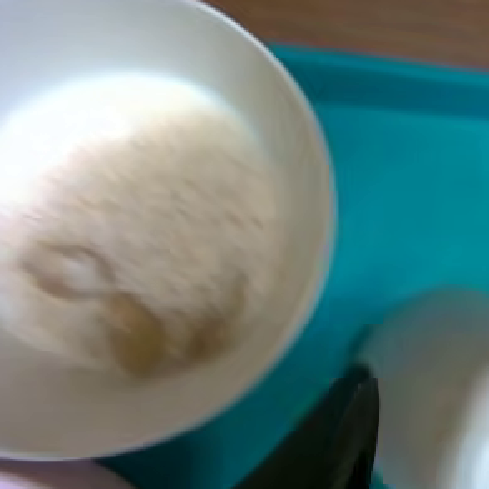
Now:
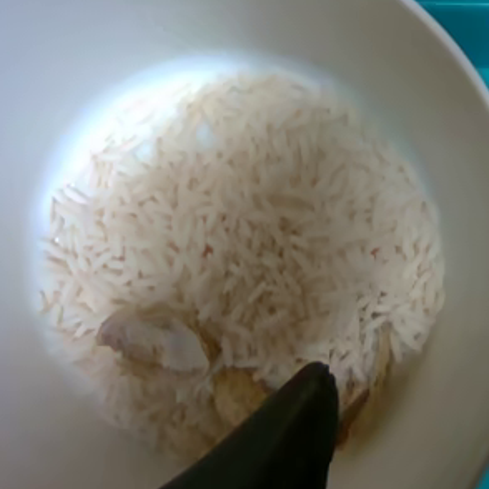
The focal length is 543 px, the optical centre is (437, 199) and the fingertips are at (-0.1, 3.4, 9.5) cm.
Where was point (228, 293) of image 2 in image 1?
[125, 240]
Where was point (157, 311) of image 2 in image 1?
[66, 248]
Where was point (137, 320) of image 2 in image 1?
[50, 253]
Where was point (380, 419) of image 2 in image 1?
[230, 340]
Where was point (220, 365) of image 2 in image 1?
[113, 290]
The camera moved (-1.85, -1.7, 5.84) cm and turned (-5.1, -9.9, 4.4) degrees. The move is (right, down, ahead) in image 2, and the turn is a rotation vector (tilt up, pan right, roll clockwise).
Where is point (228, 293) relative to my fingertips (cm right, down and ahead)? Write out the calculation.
In image 1: (125, 240)
Lens distortion: small
With the camera's turn undone = (125, 240) rotated by (5.1, 9.9, -4.4) degrees = (242, 209)
Shift in y = 209 - 293 = -84 px
Pixels from centre = 209 - 199 = 10 px
Depth = (focal length × move down - pixels from centre × move ahead) / shift = (543 × (-1.7) - 10 × 5.84) / (-84) = (-923.1 - 58.4) / (-84) = -981.5 / (-84) = 11.7 cm
Right of the camera = (x - centre x) × depth / focal length = (228 - 437) × 11.7 / 543 = -4.5 cm
Down from the camera = (y - centre y) × depth / focal length = (293 - 199) × 11.7 / 543 = 2.0 cm
Offset = (right, down, depth) - fingertips = (-4.5, 2.0, 11.7) - (-0.1, 3.4, 9.5) = (-4.4, -1.4, 2.2) cm
Between the fingers? no
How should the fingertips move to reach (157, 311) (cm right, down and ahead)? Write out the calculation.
In image 1: (66, 248)
Lens distortion: small
With the camera's turn undone = (66, 248) rotated by (5.1, 9.9, -4.4) degrees = (194, 219)
Shift in y = 219 - 311 = -92 px
Pixels from centre = 219 - 199 = 20 px
Depth = (focal length × move down - pixels from centre × move ahead) / shift = (543 × (-1.7) - 20 × 5.84) / (-92) = (-923.1 - 116.8) / (-92) = -1039.9 / (-92) = 11.3 cm
Right of the camera = (x - centre x) × depth / focal length = (157 - 437) × 11.3 / 543 = -5.8 cm
Down from the camera = (y - centre y) × depth / focal length = (311 - 199) × 11.3 / 543 = 2.3 cm
Offset = (right, down, depth) - fingertips = (-5.8, 2.3, 11.3) - (-0.1, 3.4, 9.5) = (-5.7, -1.1, 1.8) cm
Between the fingers? no
